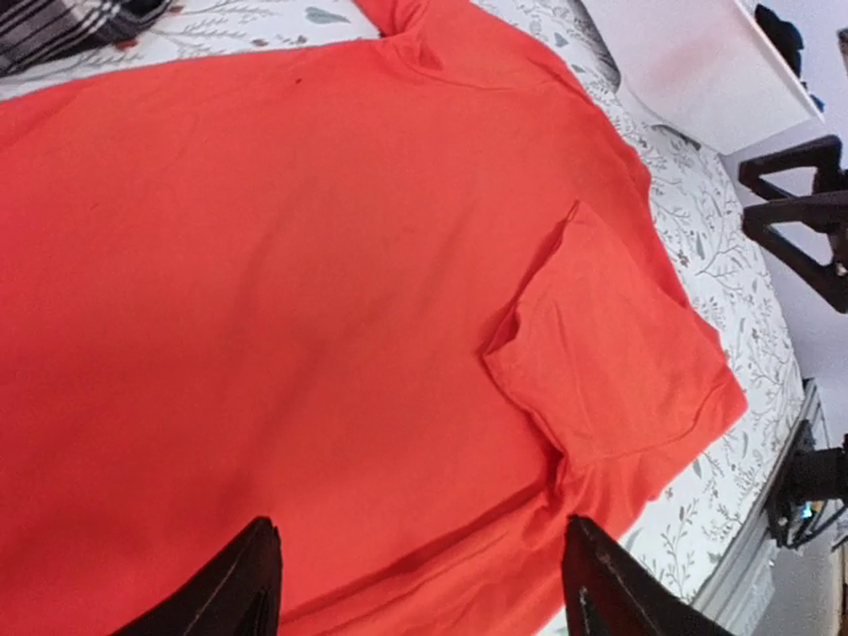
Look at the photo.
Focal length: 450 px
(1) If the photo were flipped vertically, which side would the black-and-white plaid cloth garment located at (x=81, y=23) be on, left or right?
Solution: Left.
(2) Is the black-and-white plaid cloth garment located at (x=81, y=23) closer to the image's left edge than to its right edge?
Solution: Yes.
